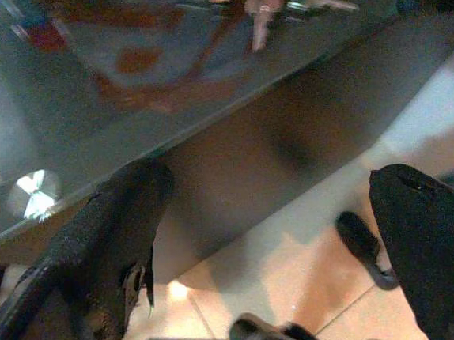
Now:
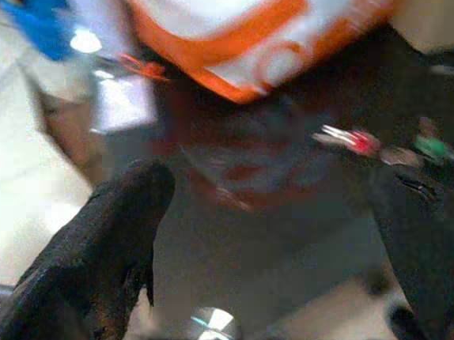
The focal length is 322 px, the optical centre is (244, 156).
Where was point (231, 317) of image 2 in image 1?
hidden
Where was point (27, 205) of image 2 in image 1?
out of view
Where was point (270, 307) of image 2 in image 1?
hidden
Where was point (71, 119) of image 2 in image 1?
out of view
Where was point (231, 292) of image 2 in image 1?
hidden
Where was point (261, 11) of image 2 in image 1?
out of view
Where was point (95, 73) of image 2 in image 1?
out of view
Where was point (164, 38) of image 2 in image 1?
out of view
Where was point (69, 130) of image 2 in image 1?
out of view
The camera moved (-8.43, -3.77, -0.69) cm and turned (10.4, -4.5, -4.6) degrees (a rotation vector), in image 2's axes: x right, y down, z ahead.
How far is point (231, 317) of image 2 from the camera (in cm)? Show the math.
Match in image 1: hidden, so can't triangulate
Depth by eye ≈ 23.0 cm
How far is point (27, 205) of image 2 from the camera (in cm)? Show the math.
Match in image 1: out of view, so can't triangulate
Depth by eye ≈ 91.7 cm
